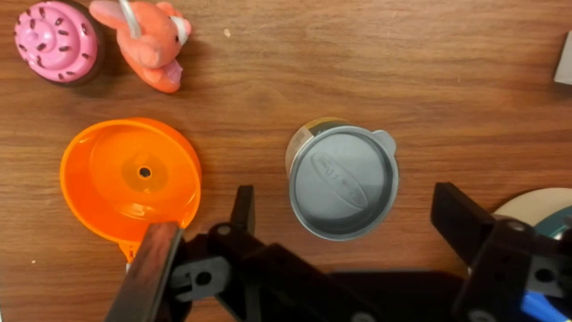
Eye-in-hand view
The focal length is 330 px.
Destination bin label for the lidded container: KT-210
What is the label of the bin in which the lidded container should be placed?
The lidded container should be placed in the bin labelled KT-210.
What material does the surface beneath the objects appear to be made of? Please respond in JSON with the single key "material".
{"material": "wood"}
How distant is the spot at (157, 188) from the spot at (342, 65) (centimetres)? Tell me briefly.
Close to 16.5 cm.
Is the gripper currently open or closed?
It is open
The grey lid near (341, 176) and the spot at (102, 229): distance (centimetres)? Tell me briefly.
Estimated: 16.8 cm.
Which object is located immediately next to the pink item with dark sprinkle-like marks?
An orange toy animal
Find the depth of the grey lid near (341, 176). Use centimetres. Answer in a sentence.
It's about 19.9 cm away.
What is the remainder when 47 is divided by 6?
The remainder when 47 is divided by 6 is 5.
